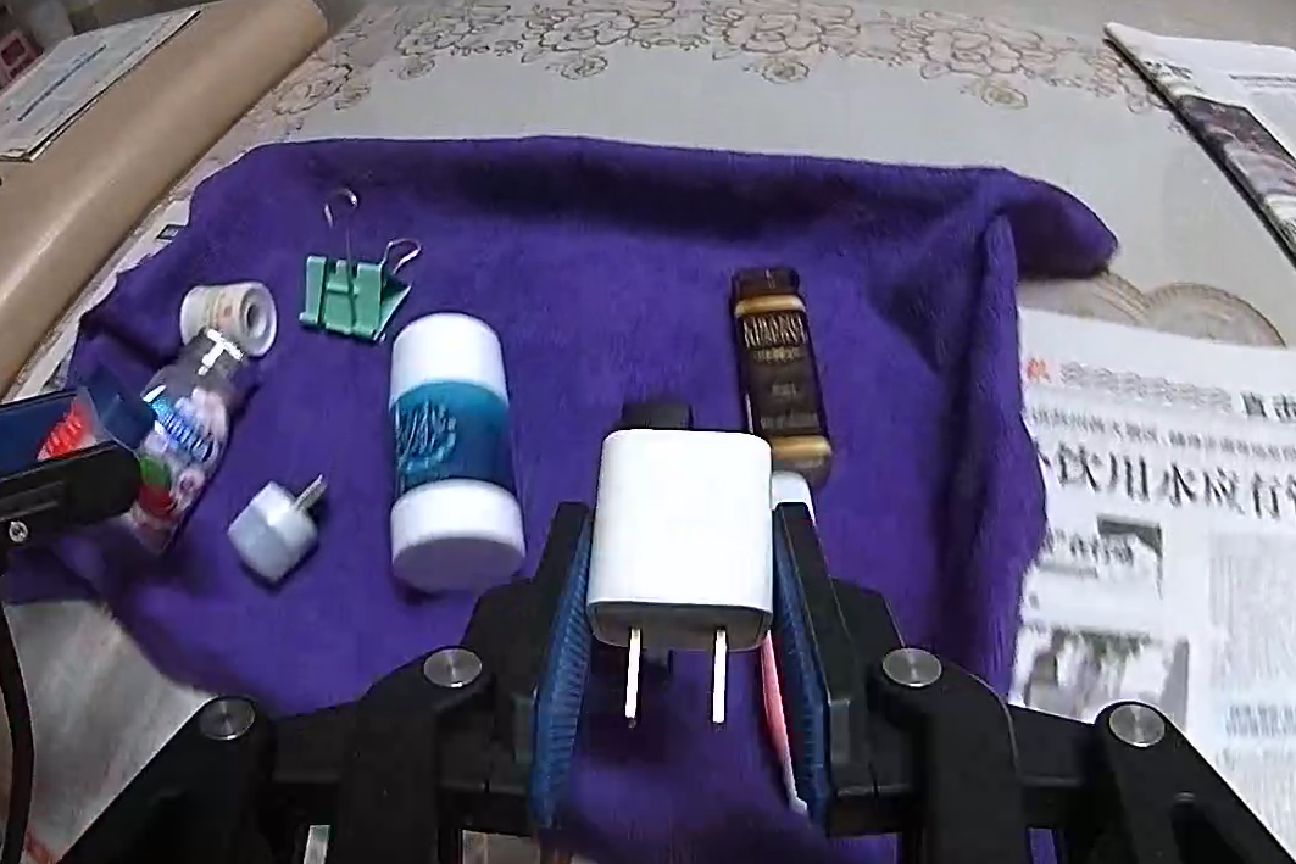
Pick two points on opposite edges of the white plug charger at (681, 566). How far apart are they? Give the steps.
Real size ≈ 2.6 cm
Edge pixels: (592, 560), (773, 573)
Size in pixels = √((773 - 592)² + (573 - 560)²) = 181 px
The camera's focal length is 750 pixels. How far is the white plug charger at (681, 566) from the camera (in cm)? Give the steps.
Distance from the camera = focal length · real size / size in pixels = 750 · 2.6 / 181 = 10.8 cm
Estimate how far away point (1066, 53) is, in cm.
36.4
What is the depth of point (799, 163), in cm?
25.3
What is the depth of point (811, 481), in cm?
20.5
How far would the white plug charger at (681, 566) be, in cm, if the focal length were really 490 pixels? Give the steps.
Distance from the camera = focal length · real size / size in pixels = 490 · 2.6 / 181 = 7.0 cm
